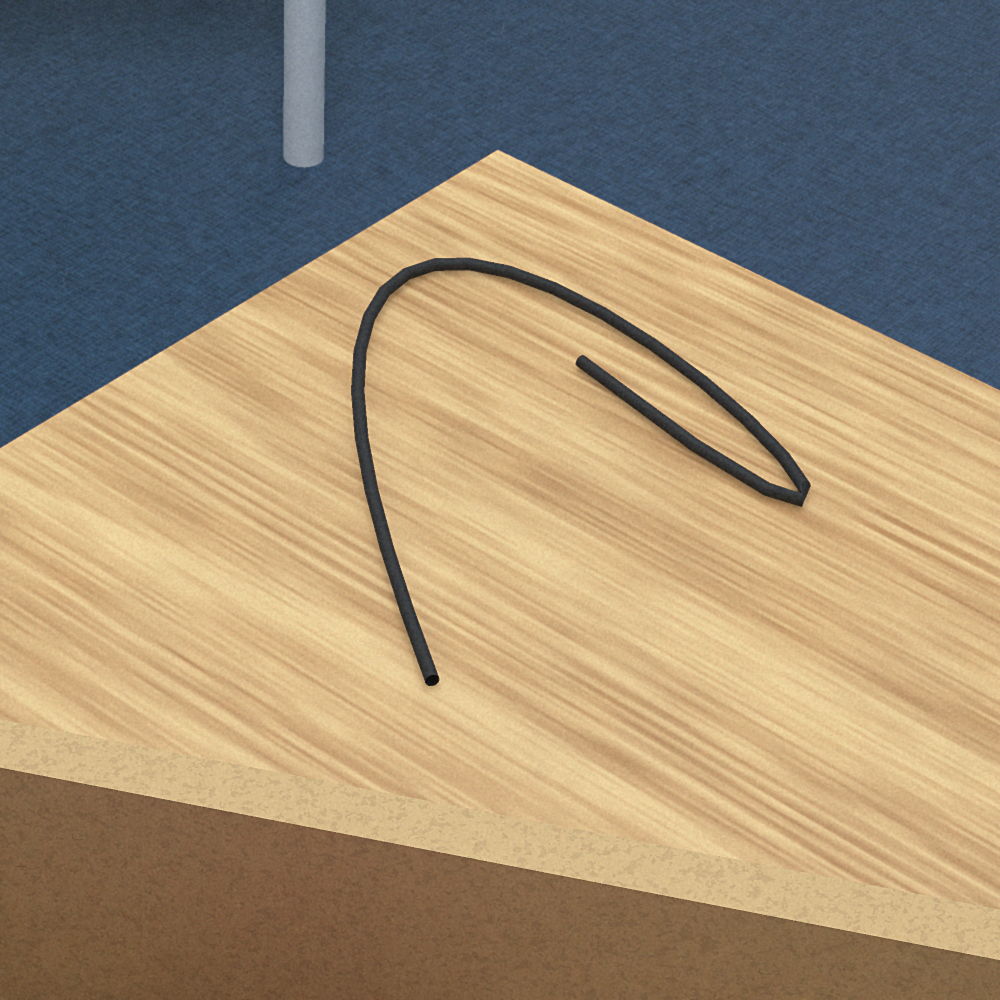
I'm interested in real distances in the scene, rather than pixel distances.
Measured point to point, point 73,581 and point 173,209 are 133 centimetres apart.
Point 705,974 and point 438,856 sit about 5 centimetres from each other.
Measured from the camera, the farther of point 438,856 and point 681,836 is point 681,836.
Between point 315,907 and point 173,209, the greater distance from the camera belongs to point 173,209.
Point 667,979 is at a depth of 54 centimetres.
In camera coordinates, point 73,581 has a depth of 70 centimetres.
Point 705,974 appears at a camera distance of 54 centimetres.
